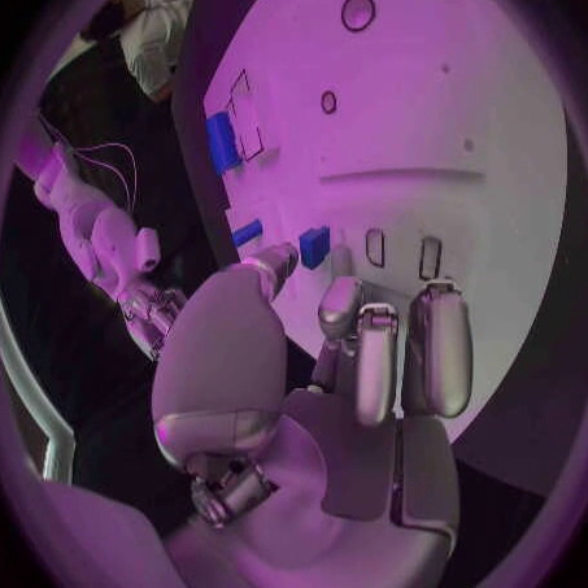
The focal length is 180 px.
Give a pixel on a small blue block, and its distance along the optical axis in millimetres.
column 314, row 247, 130 millimetres
